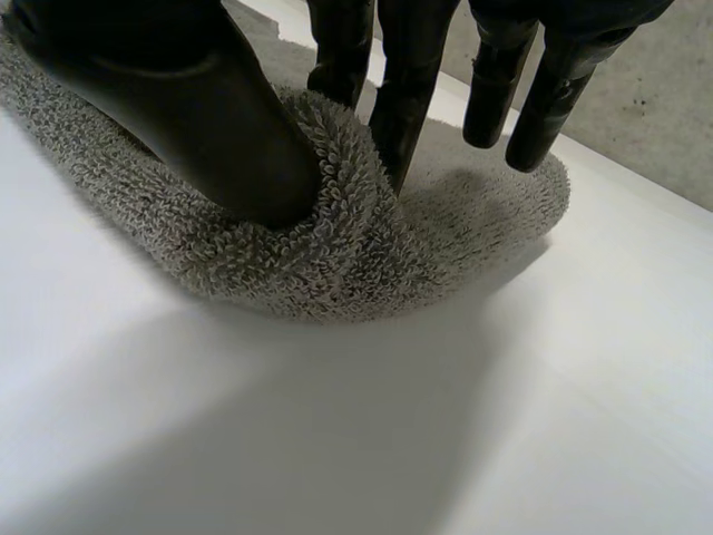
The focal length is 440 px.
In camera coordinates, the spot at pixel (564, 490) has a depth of 230 mm.
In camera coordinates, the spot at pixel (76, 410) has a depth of 200 mm.
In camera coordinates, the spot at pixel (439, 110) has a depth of 565 mm.
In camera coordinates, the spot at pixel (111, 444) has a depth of 194 mm.
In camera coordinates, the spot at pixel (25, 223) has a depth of 264 mm.
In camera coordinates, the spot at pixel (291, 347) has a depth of 249 mm.
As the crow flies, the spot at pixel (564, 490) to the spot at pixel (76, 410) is 246 mm.
